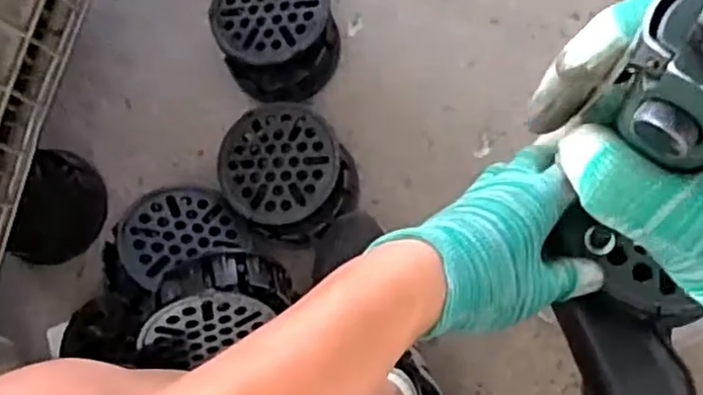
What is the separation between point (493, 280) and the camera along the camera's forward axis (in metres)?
0.34

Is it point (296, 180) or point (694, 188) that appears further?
point (296, 180)

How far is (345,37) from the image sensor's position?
2.635 feet

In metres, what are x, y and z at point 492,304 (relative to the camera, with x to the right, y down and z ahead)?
(0.075, 0.056, 0.344)

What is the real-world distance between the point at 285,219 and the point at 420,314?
1.397 feet

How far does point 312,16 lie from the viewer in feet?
2.49

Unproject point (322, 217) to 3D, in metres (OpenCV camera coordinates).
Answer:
(-0.029, 0.023, 0.730)

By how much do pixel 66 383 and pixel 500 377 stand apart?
0.50 m

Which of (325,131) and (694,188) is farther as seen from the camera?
(325,131)

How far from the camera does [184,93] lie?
0.83 meters

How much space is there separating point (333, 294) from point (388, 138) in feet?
1.58

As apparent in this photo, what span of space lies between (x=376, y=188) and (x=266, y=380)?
51.7cm

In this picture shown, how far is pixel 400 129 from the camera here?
77.0cm

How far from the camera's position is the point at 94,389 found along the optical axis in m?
0.31

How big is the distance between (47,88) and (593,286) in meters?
0.54

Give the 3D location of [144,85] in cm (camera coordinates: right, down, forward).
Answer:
(-24.6, -13.2, 84.5)

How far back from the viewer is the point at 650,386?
43.0 centimetres

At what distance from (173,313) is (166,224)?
13.0 cm

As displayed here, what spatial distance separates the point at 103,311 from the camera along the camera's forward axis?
753 mm

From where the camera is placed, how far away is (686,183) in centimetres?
21.2
